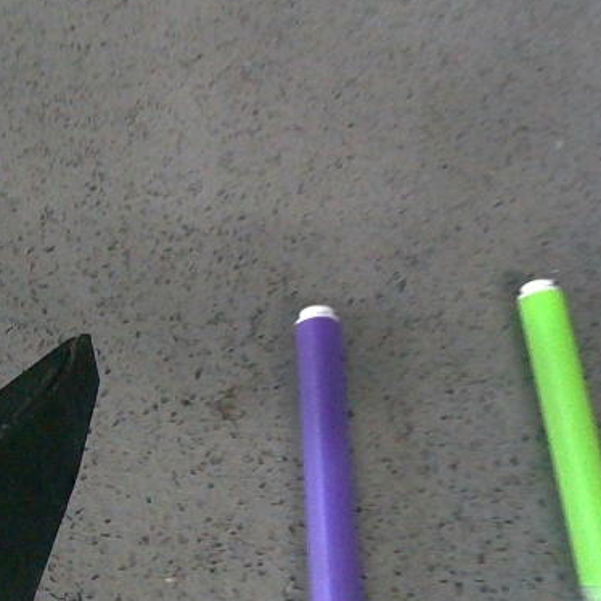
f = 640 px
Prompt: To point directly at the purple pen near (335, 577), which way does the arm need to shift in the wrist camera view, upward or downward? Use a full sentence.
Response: Going by the hand-eye camera, the hand must shift toward the purple pen down.

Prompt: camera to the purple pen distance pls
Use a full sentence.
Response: Looking through the camera, the purple pen is about 7.2 in away.

